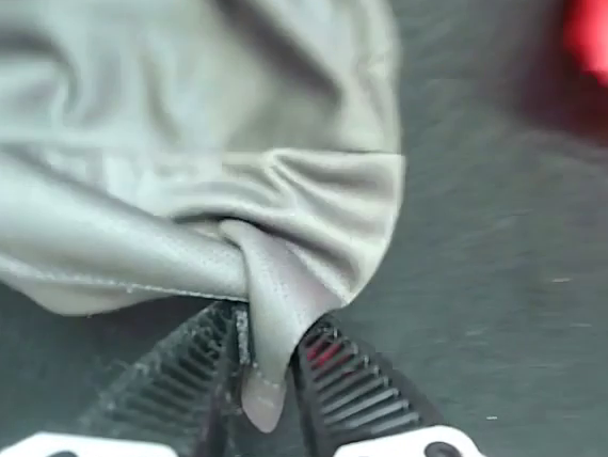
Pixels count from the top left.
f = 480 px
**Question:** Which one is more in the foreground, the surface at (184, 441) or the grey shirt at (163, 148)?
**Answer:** surface at (184, 441)

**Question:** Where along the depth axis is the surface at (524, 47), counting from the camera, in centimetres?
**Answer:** 16.2

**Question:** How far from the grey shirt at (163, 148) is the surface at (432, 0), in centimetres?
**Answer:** 9.7

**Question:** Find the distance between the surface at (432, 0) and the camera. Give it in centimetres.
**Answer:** 15.6

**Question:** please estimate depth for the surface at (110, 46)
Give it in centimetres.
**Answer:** 13.9

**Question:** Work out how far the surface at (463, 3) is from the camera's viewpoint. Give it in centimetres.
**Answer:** 15.7

